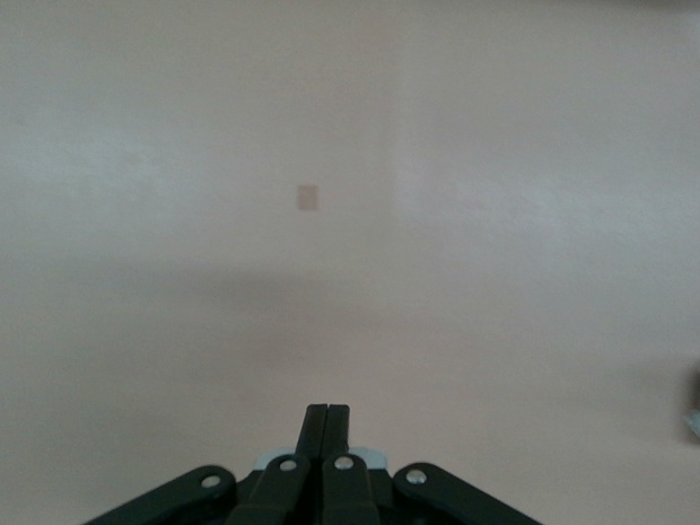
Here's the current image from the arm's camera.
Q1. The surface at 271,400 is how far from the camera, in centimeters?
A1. Roughly 54.2 centimeters.

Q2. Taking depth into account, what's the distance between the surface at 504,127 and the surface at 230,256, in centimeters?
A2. Roughly 35.6 centimeters.

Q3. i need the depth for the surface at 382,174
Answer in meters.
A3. Roughly 0.512 meters.

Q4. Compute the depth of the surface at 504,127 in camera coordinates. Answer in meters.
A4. Roughly 0.497 meters.

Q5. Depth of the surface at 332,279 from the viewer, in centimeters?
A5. Roughly 52.6 centimeters.

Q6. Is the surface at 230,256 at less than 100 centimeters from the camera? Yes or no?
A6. Yes.

